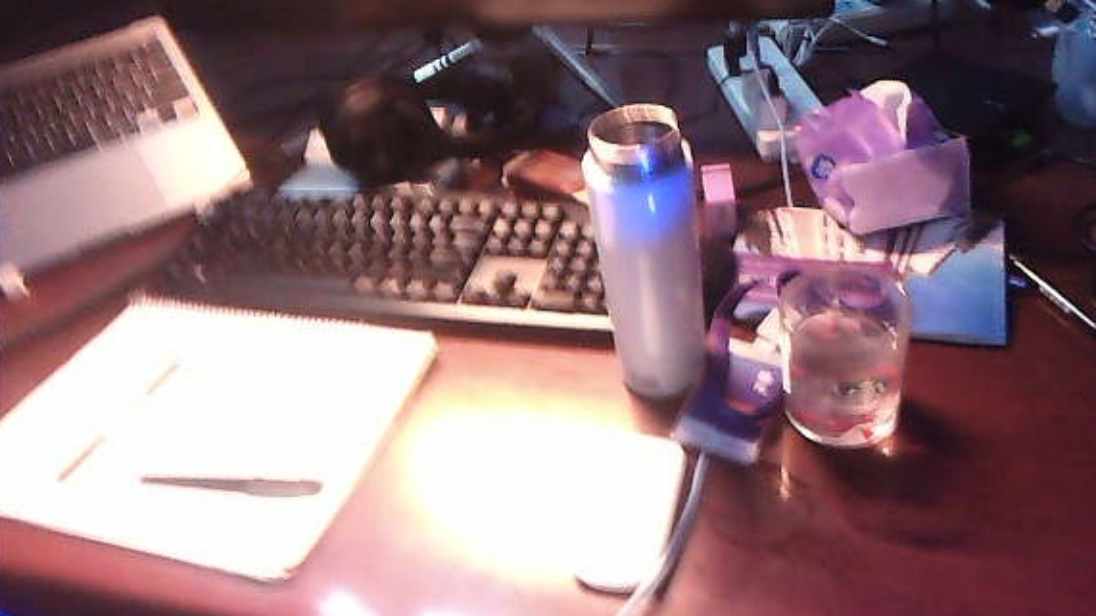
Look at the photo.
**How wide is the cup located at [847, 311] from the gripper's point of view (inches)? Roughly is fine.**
3 in.

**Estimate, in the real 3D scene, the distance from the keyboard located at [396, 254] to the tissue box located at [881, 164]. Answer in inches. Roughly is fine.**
16 in.

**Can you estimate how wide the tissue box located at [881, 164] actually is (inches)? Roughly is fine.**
5 in.

